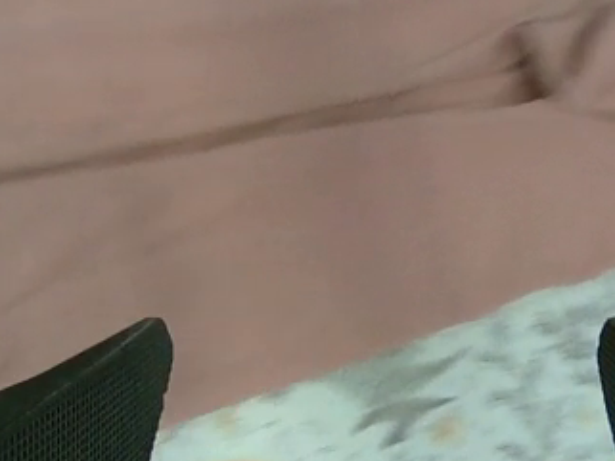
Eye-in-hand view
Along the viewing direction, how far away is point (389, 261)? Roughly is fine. Roughly 0.40 metres
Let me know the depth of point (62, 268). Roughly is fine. Roughly 0.35 metres
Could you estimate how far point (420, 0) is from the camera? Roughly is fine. Roughly 0.42 metres
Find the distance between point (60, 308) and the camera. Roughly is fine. Roughly 0.35 metres
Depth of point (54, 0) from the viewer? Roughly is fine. Roughly 0.36 metres
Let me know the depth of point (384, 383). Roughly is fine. Roughly 0.40 metres
